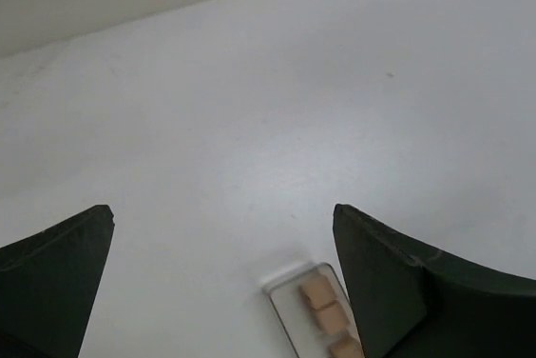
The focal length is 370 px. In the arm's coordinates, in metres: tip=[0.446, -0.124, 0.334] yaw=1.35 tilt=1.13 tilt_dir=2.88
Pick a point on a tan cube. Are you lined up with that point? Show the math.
Tan cube: pixel (319, 292)
Going straight down, the gripper lands at: (209, 247)
Offset right in the picture ≈ 0.135 m
Offset up in the picture ≈ -0.056 m
Picture right, in the arm's axes = (cos(yaw), sin(yaw)) = (cos(1.35), sin(1.35)) = (0.219, 0.976)
Picture up, in the arm's axes = (-sin(yaw), cos(yaw)) = (-0.976, 0.219)
Move = offset right × picture right + offset up × picture up = 0.135 × (0.219, 0.976) + (-0.056) × (-0.976, 0.219) = (0.084, 0.119) m
New position = tip + move = (0.446, -0.124) + (0.084, 0.119) = (0.530, -0.005) m
Length of the move = √(0.084² + 0.119²) = 0.146 m
Lined up (within 0.02 m)? 0.146 ≥ 0.02, so no
